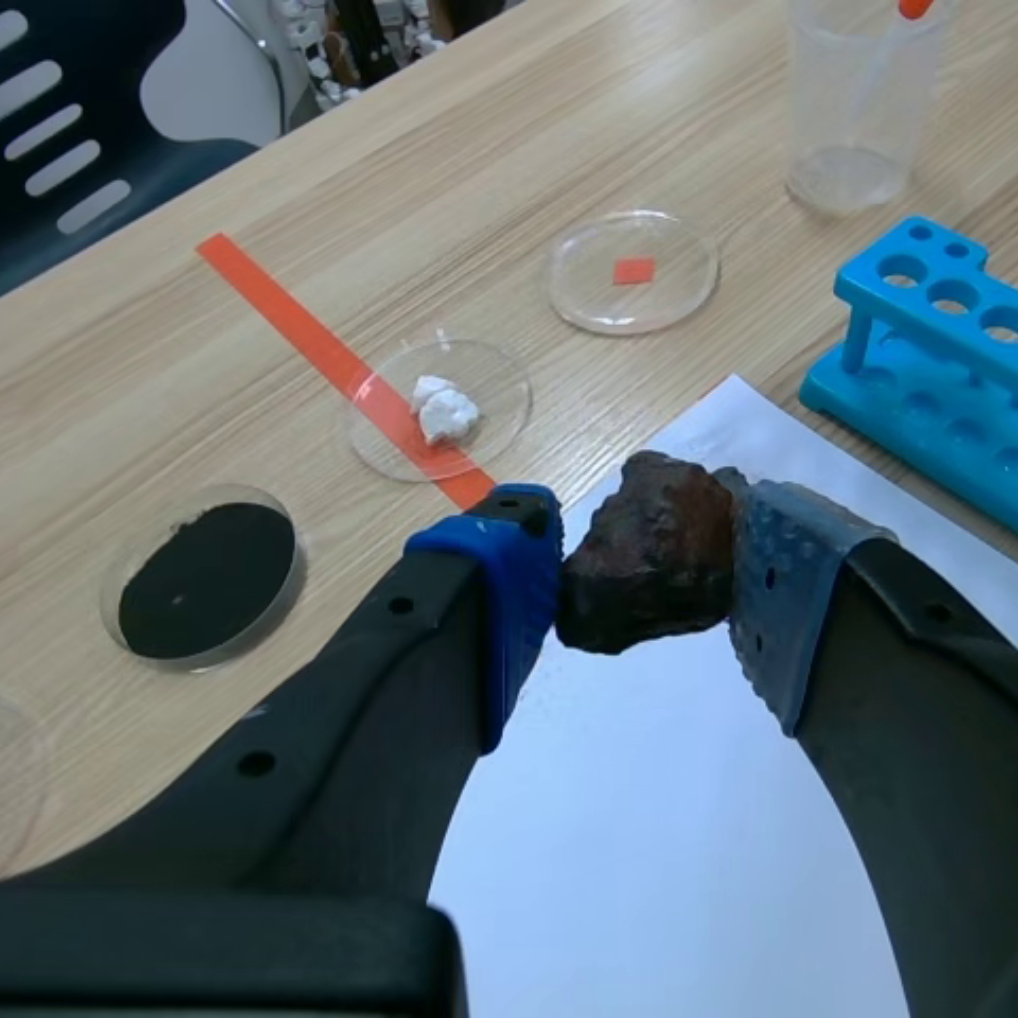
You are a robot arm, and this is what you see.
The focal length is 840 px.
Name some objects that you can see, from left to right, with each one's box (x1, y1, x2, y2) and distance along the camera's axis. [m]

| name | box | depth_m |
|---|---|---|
| clear petri dish | [100, 486, 305, 670] | 0.368 |
| black powder | [119, 503, 297, 660] | 0.369 |
| orange tape strip | [197, 235, 494, 509] | 0.381 |
| clear petri dish | [344, 333, 532, 481] | 0.408 |
| white chunk | [418, 388, 479, 445] | 0.387 |
| clear petri dish | [547, 210, 719, 335] | 0.442 |
| orange tape strip | [613, 257, 655, 286] | 0.443 |
| clear plastic cup | [787, 0, 954, 214] | 0.391 |

